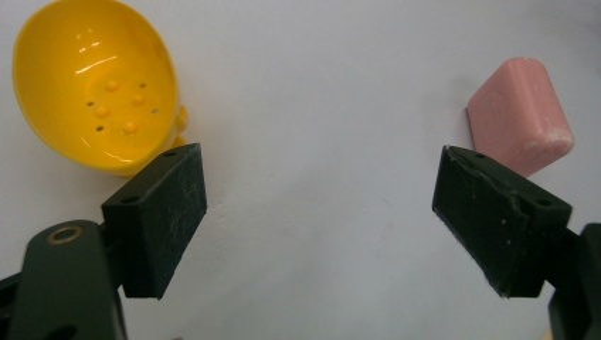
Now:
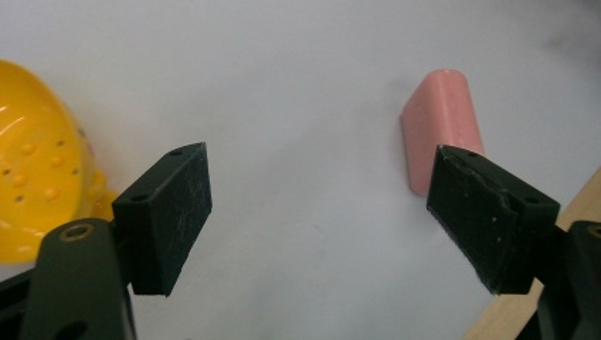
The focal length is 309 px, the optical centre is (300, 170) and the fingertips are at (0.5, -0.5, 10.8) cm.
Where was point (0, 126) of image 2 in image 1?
[90, 61]
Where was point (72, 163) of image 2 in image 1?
[153, 103]
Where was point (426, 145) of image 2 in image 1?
[504, 128]
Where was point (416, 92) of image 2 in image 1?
[488, 81]
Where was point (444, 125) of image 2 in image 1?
[527, 105]
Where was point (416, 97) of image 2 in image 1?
[488, 85]
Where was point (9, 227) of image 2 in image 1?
[90, 147]
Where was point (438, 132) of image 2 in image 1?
[521, 111]
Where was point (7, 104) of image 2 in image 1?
[101, 40]
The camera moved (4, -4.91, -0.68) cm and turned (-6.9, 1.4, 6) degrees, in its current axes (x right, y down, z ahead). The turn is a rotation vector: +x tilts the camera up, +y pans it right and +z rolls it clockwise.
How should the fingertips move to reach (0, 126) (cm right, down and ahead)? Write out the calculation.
In image 1: (90, 61)
Lens distortion: small
With the camera's turn undone = (90, 61) rotated by (6.9, -1.4, -6) degrees = (55, 40)
Shift in y = 40 - 126 = -86 px
Pixels from centre = 40 - 170 = -130 px
Depth = (focal length * move down - pixels from centre * move ahead) / shift = (309 * (-4.91) - (-130) * (-0.68)) / (-86) = (-1517.19 - 88.4) / (-86) = -1605.59 / (-86) = 18.7 cm
Right of the camera = (x - centre x) * depth / focal length = (0 - 300) * 18.7 / 309 = -18.2 cm
Down from the camera = (y - centre y) * depth / focal length = (126 - 170) * 18.7 / 309 = -2.7 cm
From the fingertips = (right, down, depth) - fingertips = (-18.2, -2.7, 18.7) - (0.5, -0.5, 10.8) = (-18.7, -2.2, 7.9) cm
Would closing now pinch that exact spot? no
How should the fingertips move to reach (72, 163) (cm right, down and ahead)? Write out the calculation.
In image 1: (153, 103)
Lens distortion: small
With the camera's turn undone = (153, 103) rotated by (6.9, -1.4, -6) degrees = (130, 79)
Shift in y = 79 - 163 = -84 px
Pixels from centre = 79 - 170 = -91 px
Depth = (focal length * move down - pixels from centre * move ahead) / shift = (309 * (-4.91) - (-91) * (-0.68)) / (-84) = (-1517.19 - 61.88) / (-84) = -1579.07 / (-84) = 18.8 cm
Right of the camera = (x - centre x) * depth / focal length = (72 - 300) * 18.8 / 309 = -13.9 cm
Down from the camera = (y - centre y) * depth / focal length = (163 - 170) * 18.8 / 309 = -0.4 cm
From the fingertips = (right, down, depth) - fingertips = (-13.9, -0.4, 18.8) - (0.5, -0.5, 10.8) = (-14.4, 0.1, 8.0) cm
Would closing now pinch that exact spot? no
